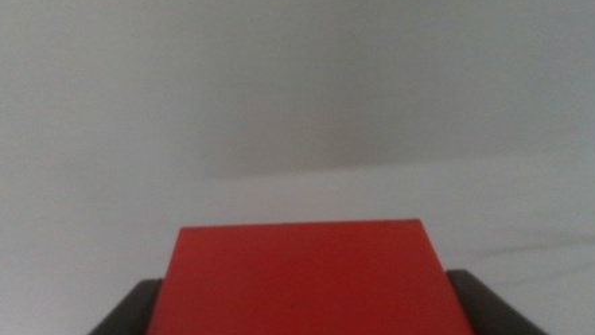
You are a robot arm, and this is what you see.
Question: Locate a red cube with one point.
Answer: [311, 319]

